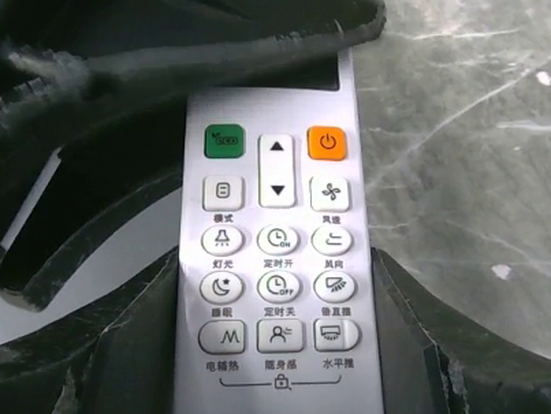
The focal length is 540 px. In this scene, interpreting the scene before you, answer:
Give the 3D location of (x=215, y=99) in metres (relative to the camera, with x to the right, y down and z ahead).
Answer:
(-0.016, -0.028, 0.140)

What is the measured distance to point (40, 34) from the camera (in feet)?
0.421

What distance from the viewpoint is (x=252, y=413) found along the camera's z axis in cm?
11.5

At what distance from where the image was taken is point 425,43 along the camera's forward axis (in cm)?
29.7

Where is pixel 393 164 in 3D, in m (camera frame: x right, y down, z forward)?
(0.071, -0.026, 0.320)

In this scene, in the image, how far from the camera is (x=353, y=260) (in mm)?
127

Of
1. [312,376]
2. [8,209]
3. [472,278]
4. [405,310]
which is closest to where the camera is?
[405,310]

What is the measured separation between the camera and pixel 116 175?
0.155 m

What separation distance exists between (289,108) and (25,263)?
81 millimetres

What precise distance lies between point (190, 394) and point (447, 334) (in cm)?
4.2

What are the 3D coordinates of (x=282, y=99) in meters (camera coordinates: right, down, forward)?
(0.002, -0.028, 0.141)

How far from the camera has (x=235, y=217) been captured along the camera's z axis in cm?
12.9

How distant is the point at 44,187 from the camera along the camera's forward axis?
0.148 m

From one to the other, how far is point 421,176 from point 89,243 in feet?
0.690

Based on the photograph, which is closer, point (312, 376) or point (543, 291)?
point (312, 376)

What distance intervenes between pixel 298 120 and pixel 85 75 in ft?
0.171

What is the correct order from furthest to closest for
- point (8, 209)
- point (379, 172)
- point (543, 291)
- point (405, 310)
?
point (379, 172)
point (543, 291)
point (8, 209)
point (405, 310)

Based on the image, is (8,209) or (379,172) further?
(379,172)

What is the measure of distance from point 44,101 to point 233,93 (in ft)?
0.152

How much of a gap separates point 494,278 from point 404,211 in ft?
0.209

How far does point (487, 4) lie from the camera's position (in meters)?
0.275

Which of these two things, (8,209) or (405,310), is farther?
(8,209)

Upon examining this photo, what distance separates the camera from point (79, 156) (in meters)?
0.151
